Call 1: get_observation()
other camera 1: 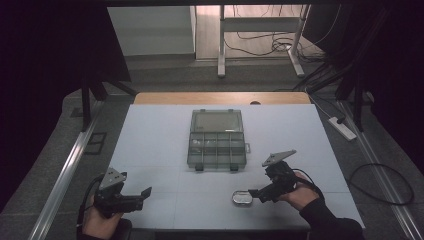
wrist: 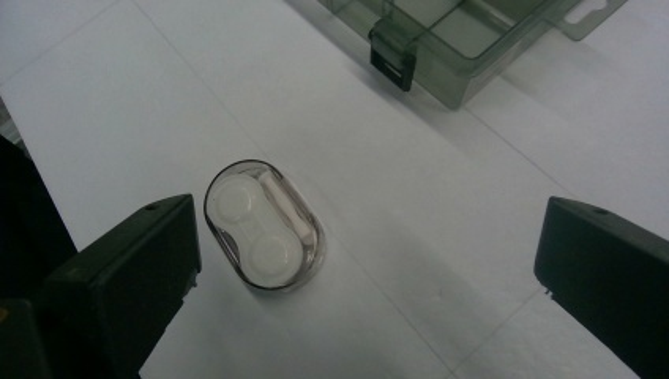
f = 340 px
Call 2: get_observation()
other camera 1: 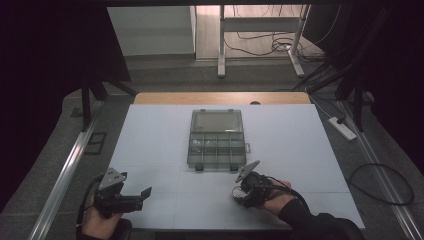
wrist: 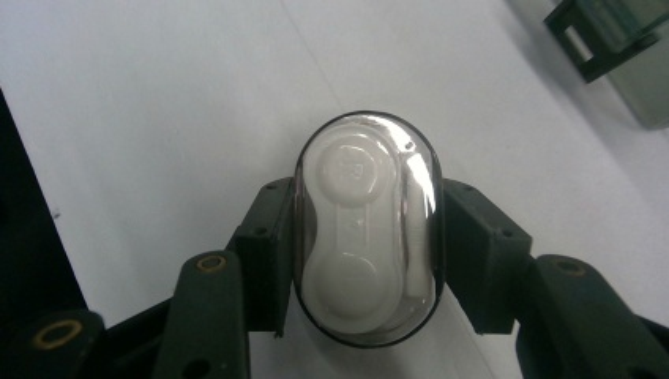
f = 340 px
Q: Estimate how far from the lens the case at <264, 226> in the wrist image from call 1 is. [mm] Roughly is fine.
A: About 152 millimetres from the camera.
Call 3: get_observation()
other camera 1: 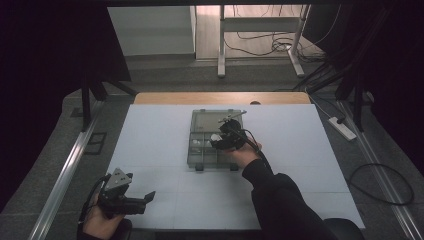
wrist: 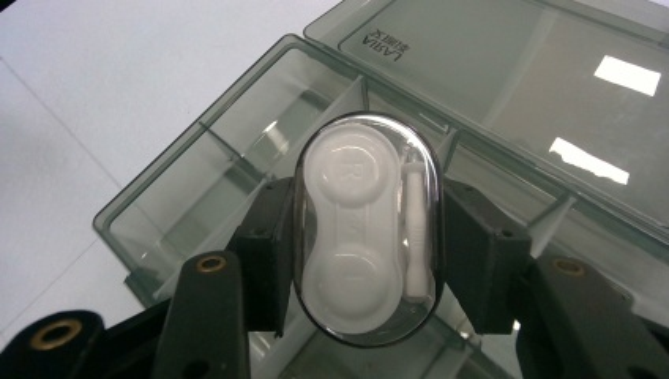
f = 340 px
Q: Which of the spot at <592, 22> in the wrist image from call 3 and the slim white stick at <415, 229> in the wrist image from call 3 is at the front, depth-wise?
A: The slim white stick at <415, 229> in the wrist image from call 3, I think.
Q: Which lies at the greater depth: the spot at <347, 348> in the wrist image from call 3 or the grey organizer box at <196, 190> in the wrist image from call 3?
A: That's the grey organizer box at <196, 190> in the wrist image from call 3.
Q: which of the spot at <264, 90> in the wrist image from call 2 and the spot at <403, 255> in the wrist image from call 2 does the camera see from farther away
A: The spot at <264, 90> in the wrist image from call 2 is further away.
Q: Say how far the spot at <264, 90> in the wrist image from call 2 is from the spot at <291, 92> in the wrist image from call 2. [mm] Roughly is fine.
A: Roughly 10 millimetres in a straight line.
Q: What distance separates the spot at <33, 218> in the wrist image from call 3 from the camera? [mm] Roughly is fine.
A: It's about 203 millimetres away.
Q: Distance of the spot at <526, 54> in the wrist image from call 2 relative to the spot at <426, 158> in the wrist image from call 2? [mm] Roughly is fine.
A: Looks like 69 millimetres.
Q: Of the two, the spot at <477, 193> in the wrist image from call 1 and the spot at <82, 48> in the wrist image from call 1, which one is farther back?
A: The spot at <82, 48> in the wrist image from call 1 is further away.
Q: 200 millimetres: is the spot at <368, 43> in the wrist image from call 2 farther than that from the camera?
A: Nope.
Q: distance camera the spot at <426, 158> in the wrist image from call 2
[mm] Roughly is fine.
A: Roughly 90 millimetres from the viewpoint.
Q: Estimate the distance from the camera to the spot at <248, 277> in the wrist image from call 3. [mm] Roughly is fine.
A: Around 71 millimetres.
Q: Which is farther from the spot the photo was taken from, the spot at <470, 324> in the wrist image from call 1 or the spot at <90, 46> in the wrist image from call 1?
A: My answer is the spot at <90, 46> in the wrist image from call 1.
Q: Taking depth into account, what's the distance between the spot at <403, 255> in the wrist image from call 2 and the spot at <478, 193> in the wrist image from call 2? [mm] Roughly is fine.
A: My estimate is 26 millimetres.
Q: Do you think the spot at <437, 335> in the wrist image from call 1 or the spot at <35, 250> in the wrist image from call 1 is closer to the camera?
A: The spot at <437, 335> in the wrist image from call 1.
